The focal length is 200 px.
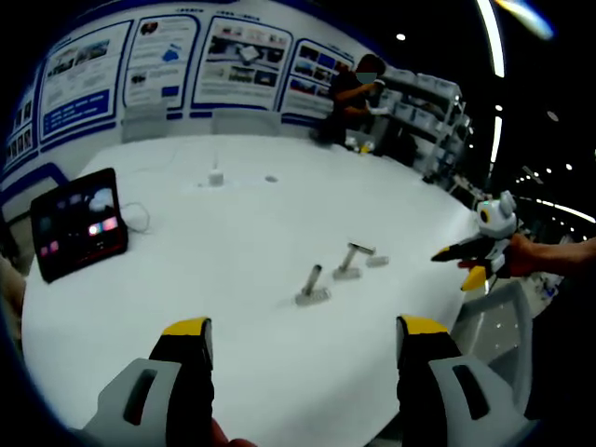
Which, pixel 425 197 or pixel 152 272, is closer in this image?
pixel 152 272

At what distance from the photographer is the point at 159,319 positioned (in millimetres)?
182

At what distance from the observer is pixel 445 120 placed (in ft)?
4.98

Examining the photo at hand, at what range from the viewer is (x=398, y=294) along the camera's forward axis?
323 mm

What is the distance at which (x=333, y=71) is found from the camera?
6.577 feet

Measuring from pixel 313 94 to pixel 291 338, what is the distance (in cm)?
267.7

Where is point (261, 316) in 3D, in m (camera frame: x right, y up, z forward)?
(-0.052, -0.116, 0.238)

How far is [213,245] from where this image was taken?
1.026ft

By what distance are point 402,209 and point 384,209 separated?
119mm

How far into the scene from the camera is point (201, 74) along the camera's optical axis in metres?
1.31

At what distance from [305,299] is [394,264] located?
230 millimetres

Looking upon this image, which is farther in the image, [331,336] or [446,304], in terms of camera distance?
[446,304]

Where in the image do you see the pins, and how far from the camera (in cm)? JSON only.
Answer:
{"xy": [311, 278], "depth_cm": 26.2}

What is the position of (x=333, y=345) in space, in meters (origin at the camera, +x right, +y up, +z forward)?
(0.043, -0.154, 0.225)

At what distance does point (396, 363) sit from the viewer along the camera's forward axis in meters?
0.21

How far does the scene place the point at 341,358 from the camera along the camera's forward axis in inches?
8.26

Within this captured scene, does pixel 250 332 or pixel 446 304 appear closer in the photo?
pixel 250 332

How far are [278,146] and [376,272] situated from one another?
0.77m

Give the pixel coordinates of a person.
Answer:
[358,93]
